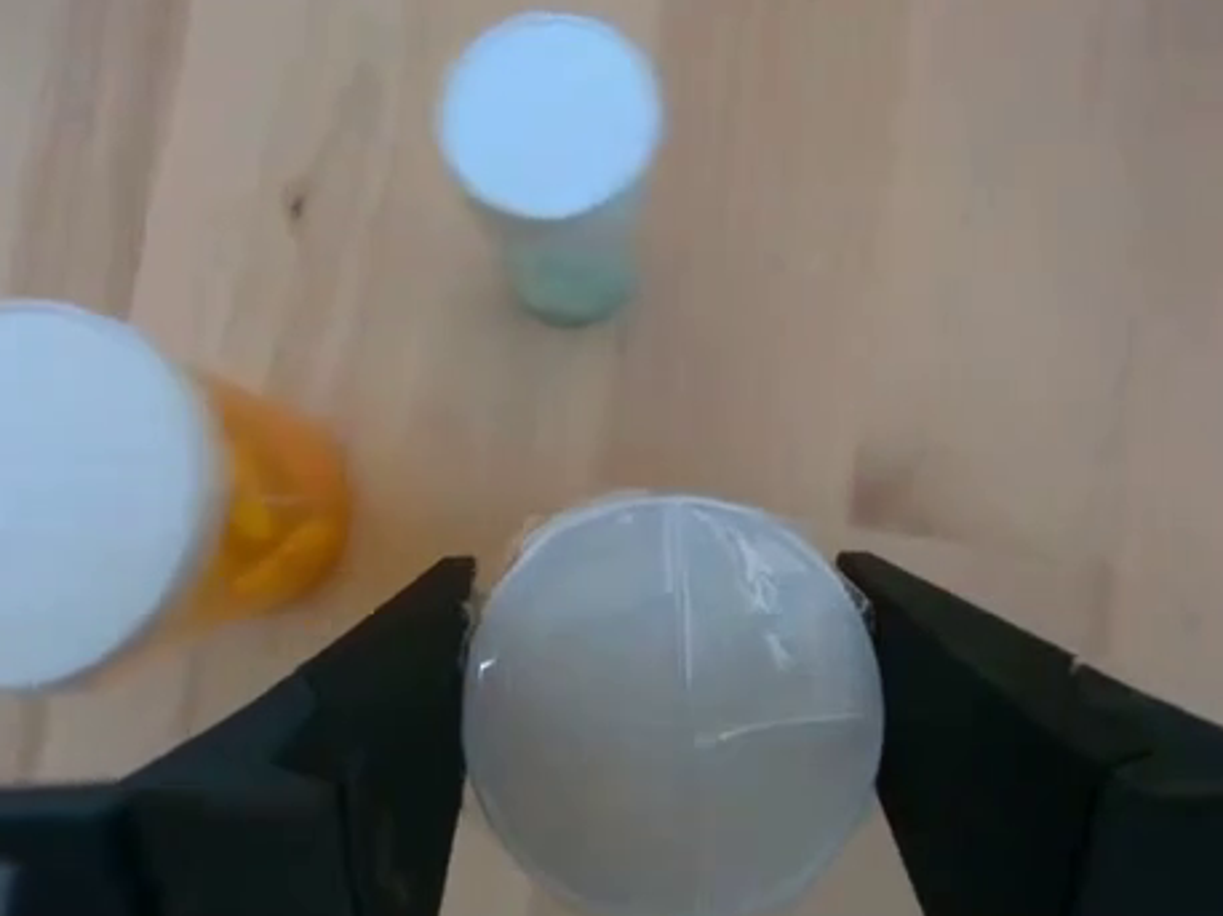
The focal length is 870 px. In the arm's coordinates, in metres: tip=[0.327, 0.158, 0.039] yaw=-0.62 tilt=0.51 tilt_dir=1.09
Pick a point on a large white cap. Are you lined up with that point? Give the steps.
Large white cap: at (674, 709)
Spot straight below the gripper: (670, 600)
Error right in the picture: about 0.000 m
Error up in the picture: about -0.010 m
Picture right, in the arm's axes = (cos(yaw), sin(yaw)) = (cos(-0.62), sin(-0.62)) = (0.814, -0.581)
Picture up, in the arm's axes = (-sin(yaw), cos(yaw)) = (0.581, 0.814)
Move = error right * picture right + error up * picture up = 0.000 * (0.814, -0.581) + (-0.010) * (0.581, 0.814) = (-0.006, -0.008) m
Target = tip + move = (0.327, 0.158) + (-0.006, -0.008) = (0.321, 0.150) m
Length of the move = sqrt((-0.006)^2 + (-0.008)^2) = 0.010 m
Lined up (within 0.02 m)? 0.010 < 0.02, so yes
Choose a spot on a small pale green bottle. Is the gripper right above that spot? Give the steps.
Small pale green bottle: at (546, 134)
Spot straight below the gripper: (670, 600)
Error right in the picture: about -0.013 m
Error up in the picture: about 0.051 m
Picture right, in the arm's axes = (cos(yaw), sin(yaw)) = (cos(-0.62), sin(-0.62)) = (0.814, -0.581)
Picture up, in the arm's axes = (-sin(yaw), cos(yaw)) = (0.581, 0.814)
Move = error right * picture right + error up * picture up = -0.013 * (0.814, -0.581) + 0.051 * (0.581, 0.814) = (0.019, 0.049) m
Target = tip + move = (0.327, 0.158) + (0.019, 0.049) = (0.346, 0.207) m
Length of the move = sqrt(0.019^2 + 0.049^2) = 0.053 m
Lined up (within 0.02 m)? 0.053 >= 0.02, so no
